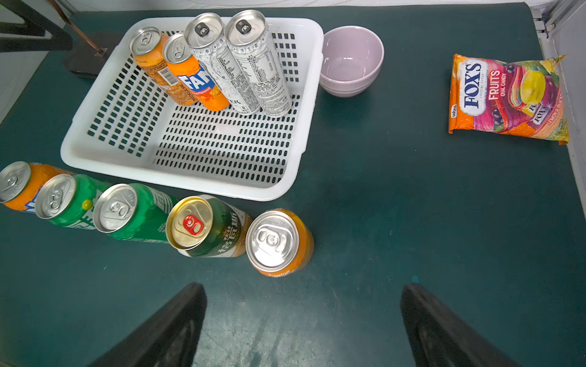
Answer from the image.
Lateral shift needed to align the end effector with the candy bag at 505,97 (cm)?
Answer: right 32.0
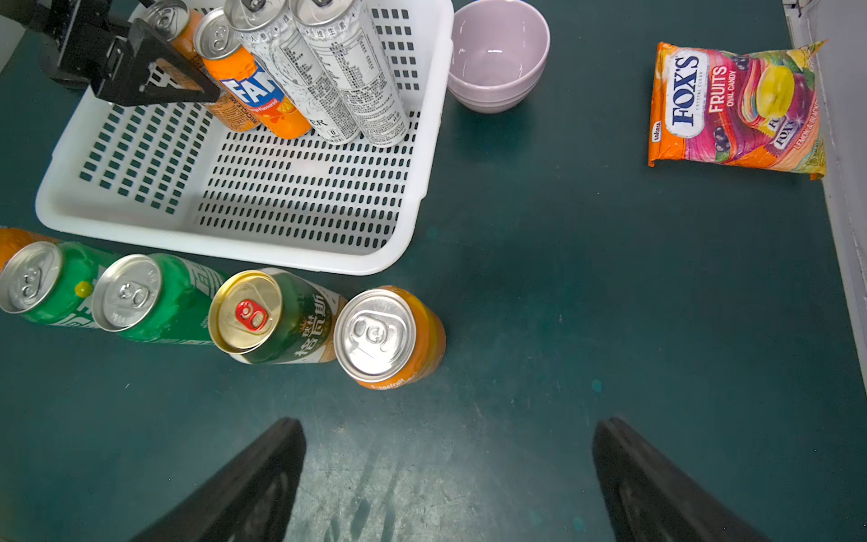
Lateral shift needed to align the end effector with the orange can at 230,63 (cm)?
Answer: left 19.8
